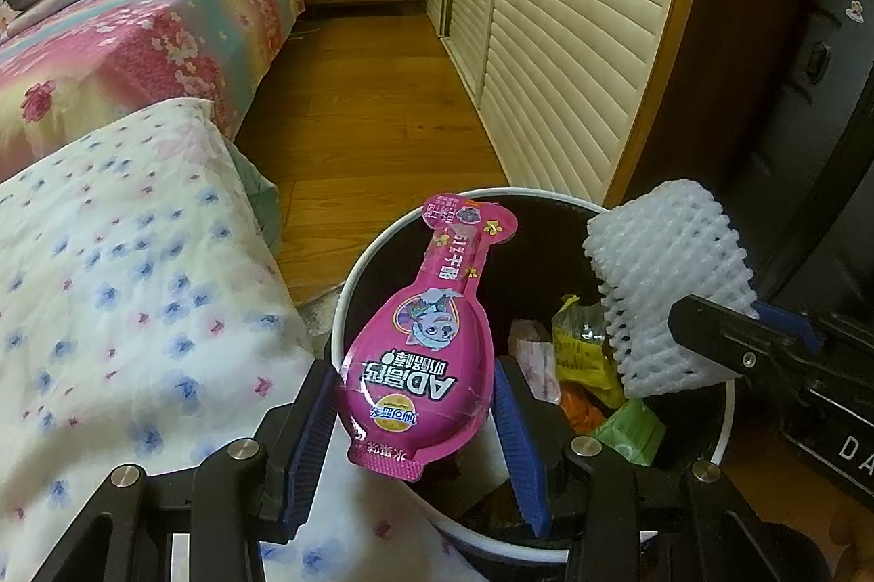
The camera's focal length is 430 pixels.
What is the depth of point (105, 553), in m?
0.046
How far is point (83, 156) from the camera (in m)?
0.258
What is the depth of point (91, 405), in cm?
12.8
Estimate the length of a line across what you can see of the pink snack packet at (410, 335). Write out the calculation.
Actual size: about 3.6 cm
Endpoints: (362, 328), (492, 347)
Apparent size = sqrt((492 - 362)^2 + (347 - 328)^2) = 131 px
